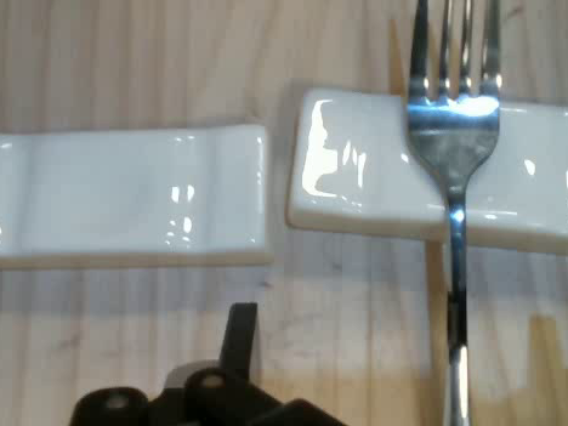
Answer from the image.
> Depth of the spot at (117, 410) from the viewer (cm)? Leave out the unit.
12.0
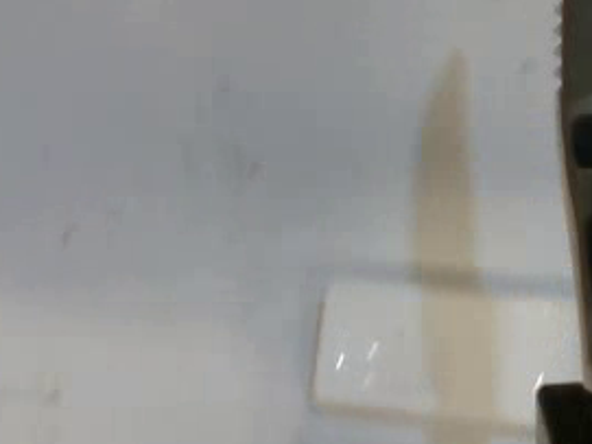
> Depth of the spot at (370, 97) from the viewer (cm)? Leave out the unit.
34.9
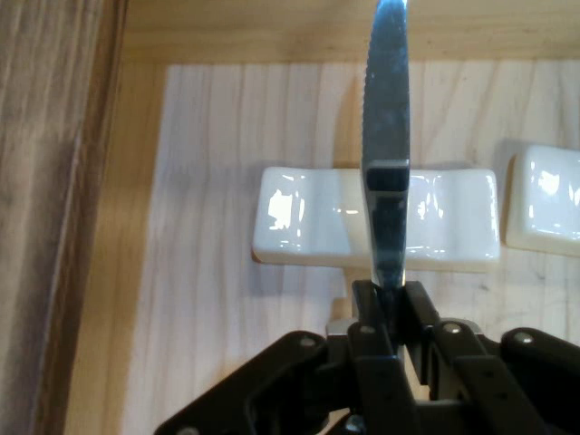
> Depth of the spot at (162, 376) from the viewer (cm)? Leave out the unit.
25.6
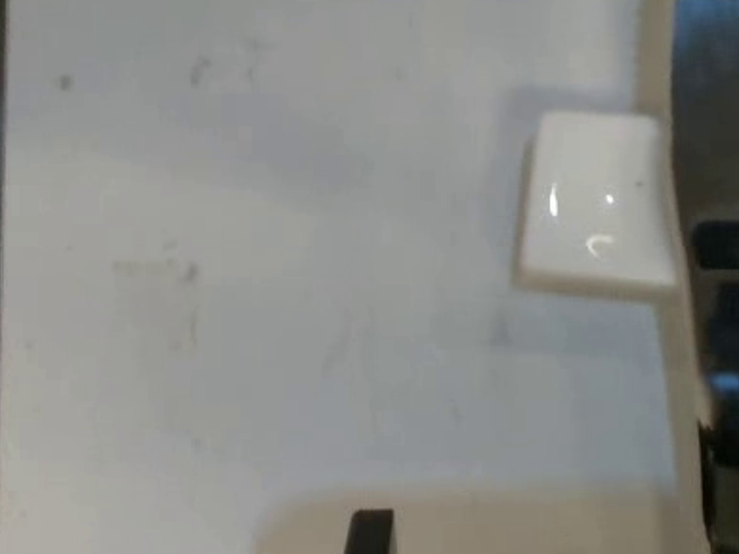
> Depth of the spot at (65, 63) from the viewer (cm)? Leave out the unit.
26.3
